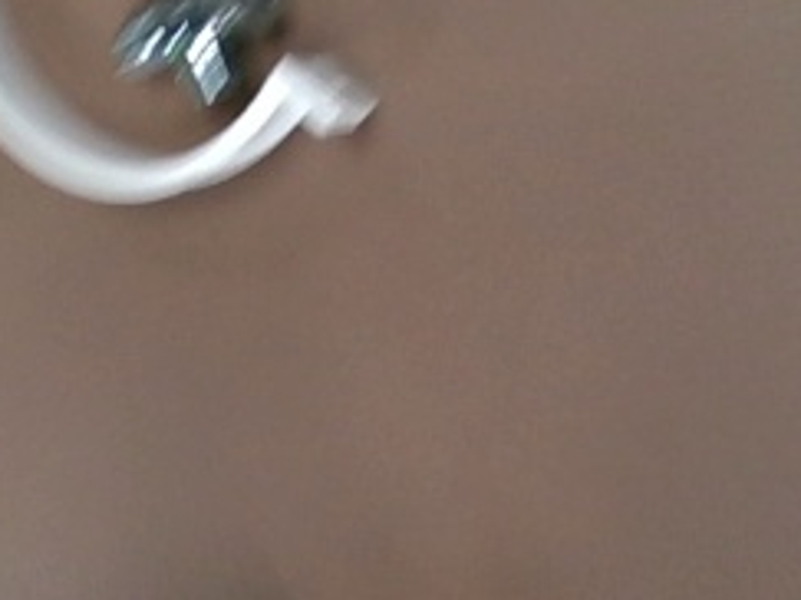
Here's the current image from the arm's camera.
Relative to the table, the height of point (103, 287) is 0.000m.
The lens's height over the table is 0.375m.
